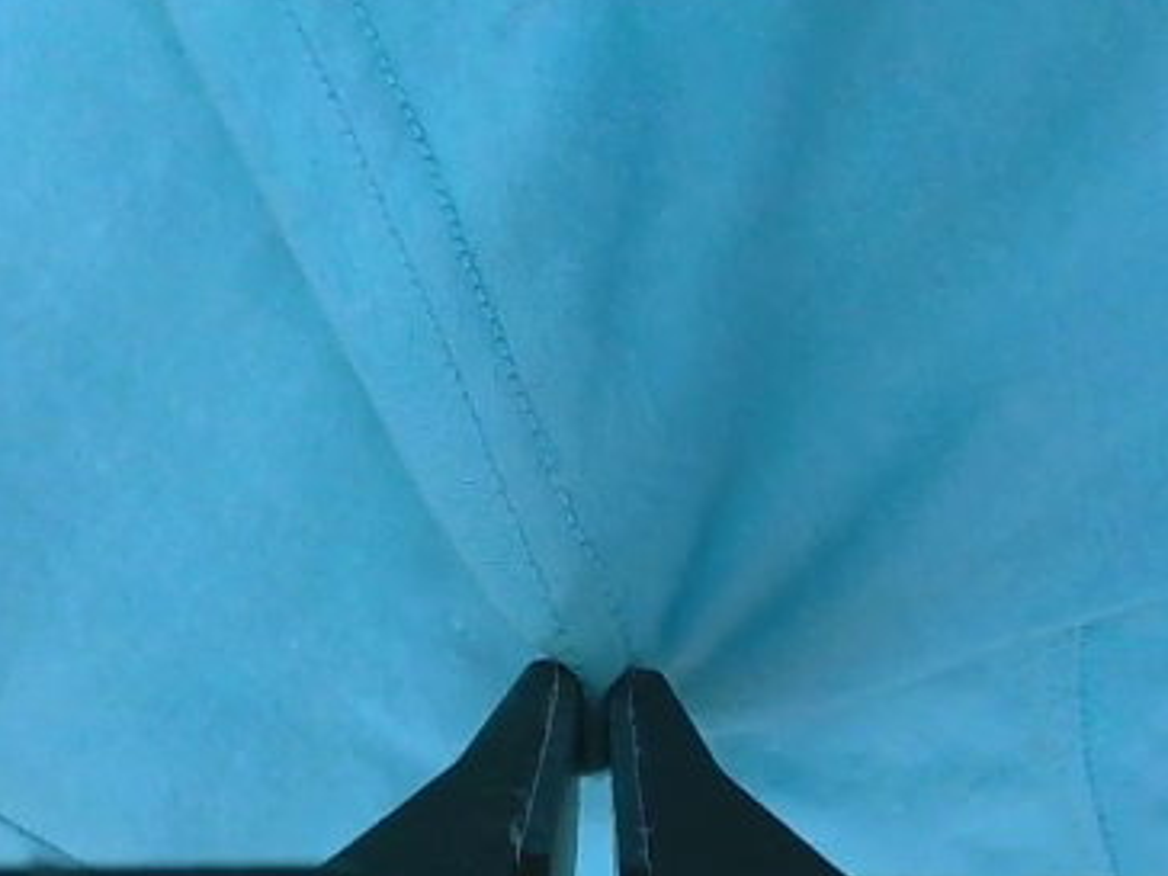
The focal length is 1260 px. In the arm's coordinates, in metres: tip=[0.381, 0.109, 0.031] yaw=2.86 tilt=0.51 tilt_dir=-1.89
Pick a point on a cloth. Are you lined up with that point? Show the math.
Cloth: at (977, 274)
Spot straight below the gripper: (590, 651)
Error right in the image ~ 0.045 m
Error up in the image ~ 0.047 m
Image right, in the arm's axes = (cos(yaw), sin(yaw)) = (cos(2.86), sin(2.86)) = (-0.961, 0.278)
Image up, in the arm's axes = (-sin(yaw), cos(yaw)) = (-0.278, -0.961)
Move = error right * image right + error up * image up = 0.045 * (-0.961, 0.278) + 0.047 * (-0.278, -0.961) = (-0.056, -0.033) m
Target = tip + move = (0.381, 0.109) + (-0.056, -0.033) = (0.325, 0.076) m
Length of the move = sqrt((-0.056)**2 + (-0.033)**2) = 0.065 m
Lined up (within 0.02 m)? 0.065 >= 0.02, so no
